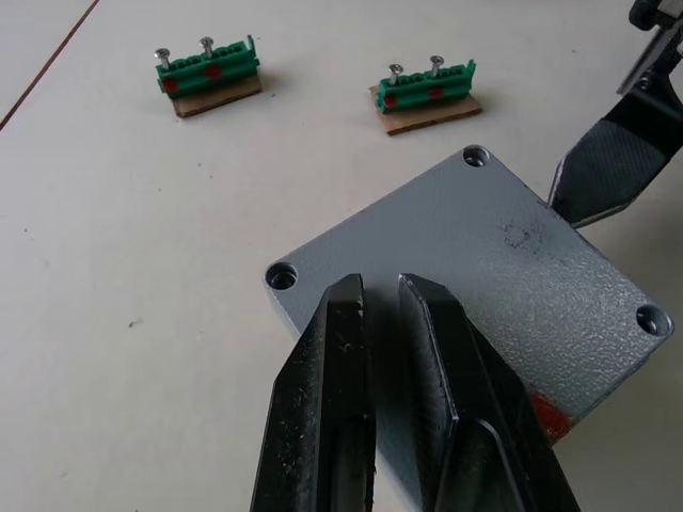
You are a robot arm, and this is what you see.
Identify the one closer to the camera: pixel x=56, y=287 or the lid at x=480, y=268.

the lid at x=480, y=268

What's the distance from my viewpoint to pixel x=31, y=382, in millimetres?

146 mm

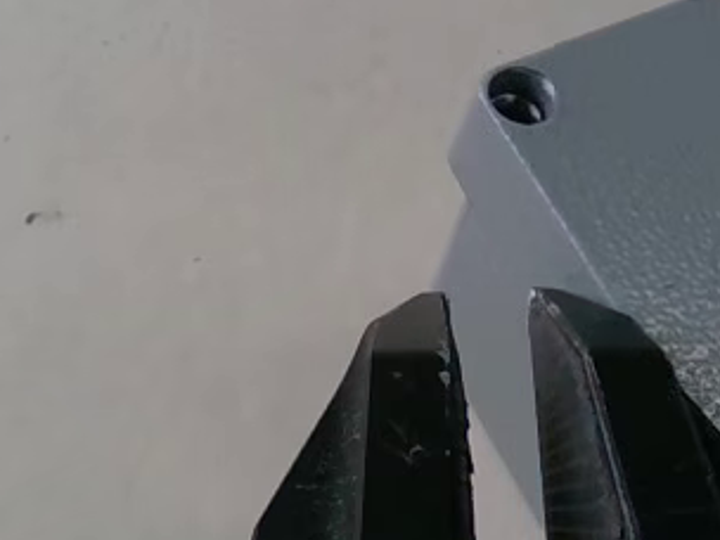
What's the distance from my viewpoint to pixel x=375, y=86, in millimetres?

170 mm

